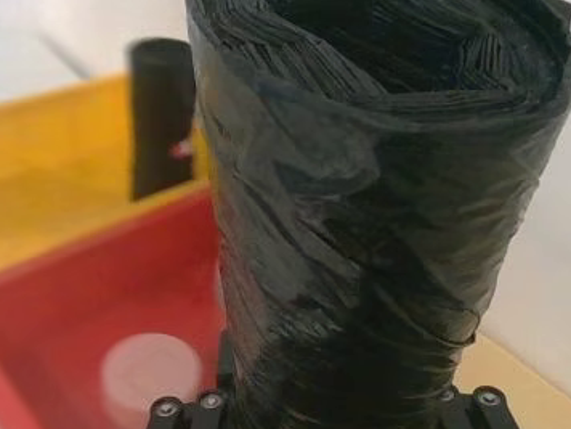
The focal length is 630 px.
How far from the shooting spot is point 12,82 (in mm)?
657

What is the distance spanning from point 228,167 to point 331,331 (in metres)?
0.028

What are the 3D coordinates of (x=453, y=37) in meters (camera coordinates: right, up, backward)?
(0.028, 0.029, -0.104)

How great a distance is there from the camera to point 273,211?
0.084 metres

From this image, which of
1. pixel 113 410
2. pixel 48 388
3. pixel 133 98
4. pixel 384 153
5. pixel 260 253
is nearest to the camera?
pixel 384 153

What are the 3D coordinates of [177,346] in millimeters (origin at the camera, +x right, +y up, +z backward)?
(-58, -70, -336)

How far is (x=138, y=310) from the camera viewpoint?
0.453 meters

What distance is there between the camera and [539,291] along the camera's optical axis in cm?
36.5

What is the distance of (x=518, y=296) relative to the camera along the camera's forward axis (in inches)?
14.89

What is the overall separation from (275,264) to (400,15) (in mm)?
49

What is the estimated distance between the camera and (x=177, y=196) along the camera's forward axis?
0.453m

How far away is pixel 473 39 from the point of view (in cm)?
10.1

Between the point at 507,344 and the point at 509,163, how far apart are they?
353 millimetres

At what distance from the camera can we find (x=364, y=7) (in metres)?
0.110

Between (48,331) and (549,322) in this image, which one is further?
(48,331)

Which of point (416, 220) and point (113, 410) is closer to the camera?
point (416, 220)

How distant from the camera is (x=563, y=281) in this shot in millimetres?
351

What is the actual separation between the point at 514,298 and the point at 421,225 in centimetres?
33.2

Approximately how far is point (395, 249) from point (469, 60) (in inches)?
1.57

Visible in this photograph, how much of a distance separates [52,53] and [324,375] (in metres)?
0.705

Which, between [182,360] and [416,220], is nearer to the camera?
[416,220]

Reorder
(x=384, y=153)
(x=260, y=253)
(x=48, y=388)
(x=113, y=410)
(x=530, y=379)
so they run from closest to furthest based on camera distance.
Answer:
(x=384, y=153) < (x=260, y=253) < (x=113, y=410) < (x=530, y=379) < (x=48, y=388)

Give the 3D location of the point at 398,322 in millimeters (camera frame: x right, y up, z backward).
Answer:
(16, -15, -88)
